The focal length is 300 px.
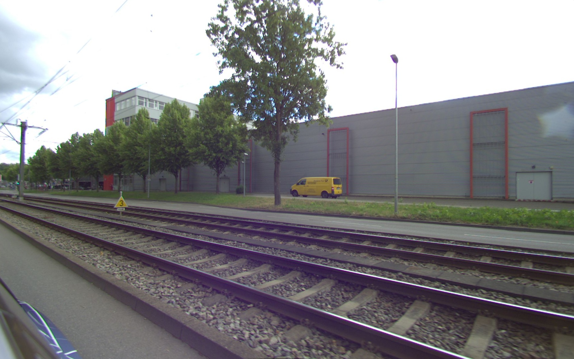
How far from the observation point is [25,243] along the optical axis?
7.85 meters

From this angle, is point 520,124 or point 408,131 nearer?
point 520,124

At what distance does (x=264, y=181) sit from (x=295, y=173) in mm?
5411

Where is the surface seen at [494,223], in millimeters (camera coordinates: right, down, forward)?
(8901, 1834, 12562)

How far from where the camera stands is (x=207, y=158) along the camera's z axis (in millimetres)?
35056

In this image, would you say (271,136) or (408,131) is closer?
(271,136)

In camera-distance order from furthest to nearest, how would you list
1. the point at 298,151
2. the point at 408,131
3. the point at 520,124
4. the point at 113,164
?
the point at 113,164 > the point at 298,151 > the point at 408,131 > the point at 520,124

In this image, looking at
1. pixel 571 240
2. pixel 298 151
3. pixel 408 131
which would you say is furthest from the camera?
pixel 298 151

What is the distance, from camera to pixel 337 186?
26981 mm

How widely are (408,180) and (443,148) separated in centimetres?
430

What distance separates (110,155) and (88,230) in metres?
47.9

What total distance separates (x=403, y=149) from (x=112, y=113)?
6994cm

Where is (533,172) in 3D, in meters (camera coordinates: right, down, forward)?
(20.35, -0.44, 24.19)

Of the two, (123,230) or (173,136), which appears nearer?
(123,230)

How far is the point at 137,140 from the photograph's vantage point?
47.7 metres

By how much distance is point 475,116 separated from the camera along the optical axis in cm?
2664

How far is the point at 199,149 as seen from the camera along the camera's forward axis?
111ft

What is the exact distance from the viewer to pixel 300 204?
22857mm

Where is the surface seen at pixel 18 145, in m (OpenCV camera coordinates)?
(-25.74, -3.08, 29.05)

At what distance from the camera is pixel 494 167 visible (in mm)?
25698

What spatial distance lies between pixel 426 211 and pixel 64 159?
73327mm

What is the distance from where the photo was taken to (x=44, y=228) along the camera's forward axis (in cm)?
1065

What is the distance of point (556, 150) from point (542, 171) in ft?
5.75
